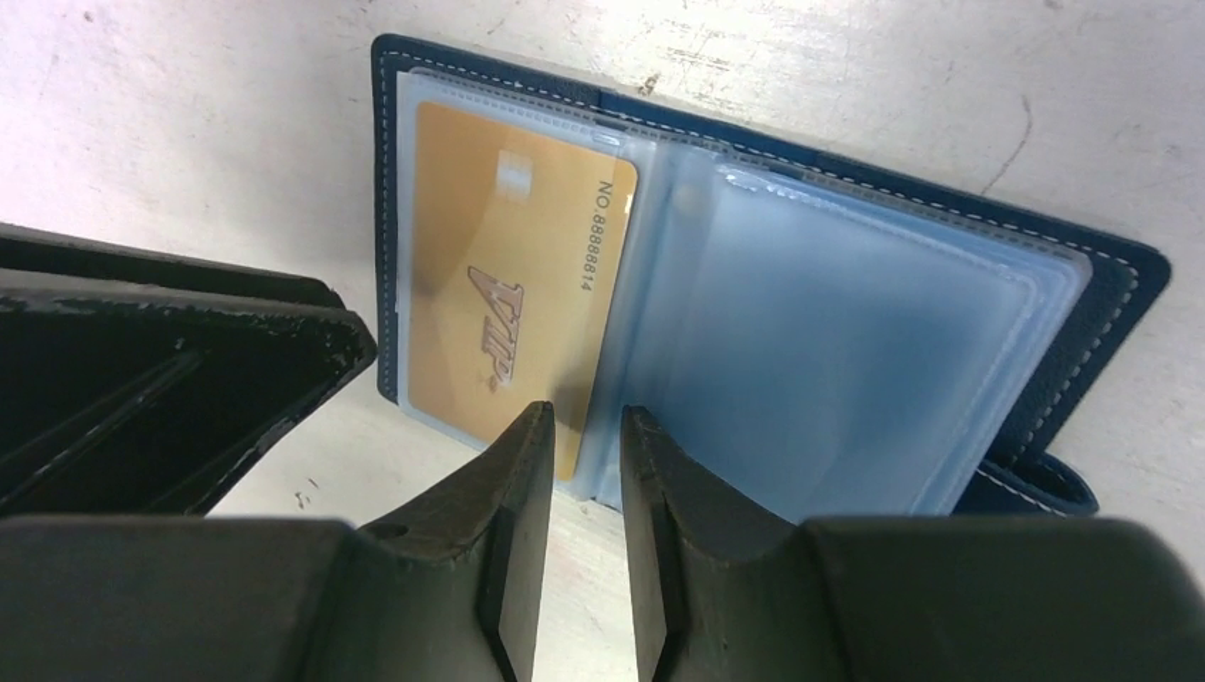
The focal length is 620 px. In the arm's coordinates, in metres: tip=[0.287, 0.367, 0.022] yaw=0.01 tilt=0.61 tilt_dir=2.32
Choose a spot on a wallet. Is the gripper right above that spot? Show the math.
Wallet: at (1011, 301)
Going straight down, the gripper lands at: (589, 411)
Error right in the picture: about 0.078 m
Error up in the picture: about 0.045 m
Picture right, in the arm's axes = (cos(yaw), sin(yaw)) = (cos(0.01), sin(0.01)) = (1.000, 0.010)
Picture up, in the arm's axes = (-sin(yaw), cos(yaw)) = (-0.010, 1.000)
Move = error right * picture right + error up * picture up = 0.078 * (1.000, 0.010) + 0.045 * (-0.010, 1.000) = (0.078, 0.046) m
New position = tip + move = (0.287, 0.367) + (0.078, 0.046) = (0.365, 0.413) m
Length of the move = sqrt(0.078^2 + 0.046^2) = 0.091 m
Lined up (within 0.02 m)? 0.091 >= 0.02, so no
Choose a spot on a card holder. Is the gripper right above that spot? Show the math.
Card holder: at (1127, 269)
Going straight down, the gripper lands at: (589, 411)
Error right in the picture: about 0.095 m
Error up in the picture: about 0.049 m
Picture right, in the arm's axes = (cos(yaw), sin(yaw)) = (cos(0.01), sin(0.01)) = (1.000, 0.010)
Picture up, in the arm's axes = (-sin(yaw), cos(yaw)) = (-0.010, 1.000)
Move = error right * picture right + error up * picture up = 0.095 * (1.000, 0.010) + 0.049 * (-0.010, 1.000) = (0.095, 0.050) m
New position = tip + move = (0.287, 0.367) + (0.095, 0.050) = (0.382, 0.417) m
Length of the move = sqrt(0.095^2 + 0.050^2) = 0.107 m
Lined up (within 0.02 m)? 0.107 >= 0.02, so no
